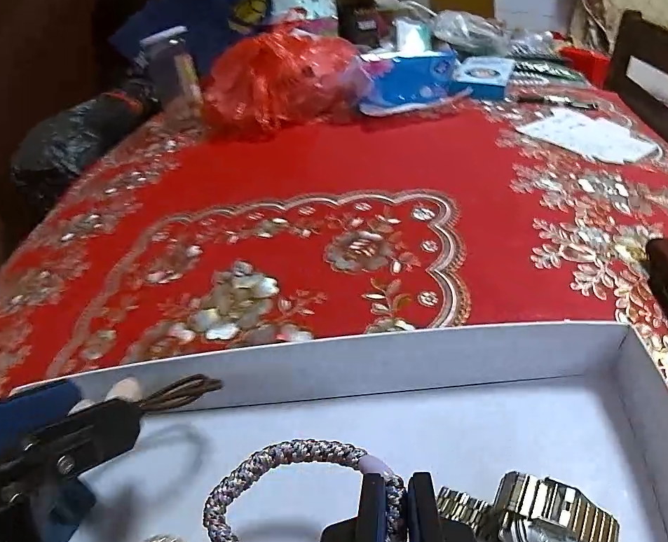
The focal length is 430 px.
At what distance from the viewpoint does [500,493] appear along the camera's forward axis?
125 mm

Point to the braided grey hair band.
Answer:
[270,497]

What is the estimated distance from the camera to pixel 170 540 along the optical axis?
0.144m

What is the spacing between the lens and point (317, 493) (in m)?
0.158

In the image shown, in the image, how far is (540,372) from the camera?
17.9cm

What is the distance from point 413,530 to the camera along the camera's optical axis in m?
0.084

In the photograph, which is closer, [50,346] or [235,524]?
[235,524]

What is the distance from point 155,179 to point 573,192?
0.450m

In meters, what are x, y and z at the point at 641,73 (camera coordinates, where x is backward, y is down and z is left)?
(-1.870, -1.294, -1.667)

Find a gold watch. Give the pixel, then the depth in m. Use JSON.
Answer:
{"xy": [551, 529], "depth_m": 0.108}

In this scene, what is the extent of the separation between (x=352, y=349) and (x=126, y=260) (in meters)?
0.260

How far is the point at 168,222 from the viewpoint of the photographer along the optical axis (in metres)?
0.388

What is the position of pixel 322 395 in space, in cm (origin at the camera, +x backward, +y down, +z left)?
(-19.4, 5.7, 0.6)

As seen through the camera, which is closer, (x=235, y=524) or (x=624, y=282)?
(x=235, y=524)

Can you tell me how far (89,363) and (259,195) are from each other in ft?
0.677

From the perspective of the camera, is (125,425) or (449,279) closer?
(125,425)

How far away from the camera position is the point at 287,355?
7.29 inches

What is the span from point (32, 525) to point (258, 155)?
0.454 m

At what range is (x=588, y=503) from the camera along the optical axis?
0.112m
